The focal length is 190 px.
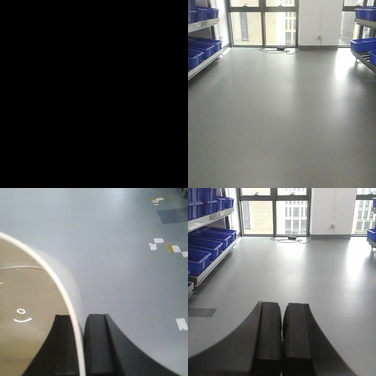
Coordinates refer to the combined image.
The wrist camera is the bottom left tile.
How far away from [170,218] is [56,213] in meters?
0.99

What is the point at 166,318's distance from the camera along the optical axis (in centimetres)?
114.2

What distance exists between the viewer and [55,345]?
0.09 m

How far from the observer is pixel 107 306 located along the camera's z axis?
1280 mm

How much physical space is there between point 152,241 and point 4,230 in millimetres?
1278

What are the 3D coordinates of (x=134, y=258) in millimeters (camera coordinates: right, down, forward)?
(306, -179, 1476)

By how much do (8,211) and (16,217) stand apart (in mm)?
109

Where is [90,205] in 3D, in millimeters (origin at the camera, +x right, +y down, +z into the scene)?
(-35, -713, 1787)

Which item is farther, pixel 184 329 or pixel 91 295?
pixel 91 295

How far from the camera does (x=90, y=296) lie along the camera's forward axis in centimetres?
128.5

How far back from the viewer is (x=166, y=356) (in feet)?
3.57

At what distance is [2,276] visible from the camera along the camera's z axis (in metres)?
0.18

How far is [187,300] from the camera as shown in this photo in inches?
43.84

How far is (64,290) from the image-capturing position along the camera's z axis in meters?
0.10

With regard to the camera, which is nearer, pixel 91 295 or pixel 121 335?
pixel 121 335

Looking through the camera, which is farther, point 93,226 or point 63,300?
point 93,226

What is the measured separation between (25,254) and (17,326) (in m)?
0.08
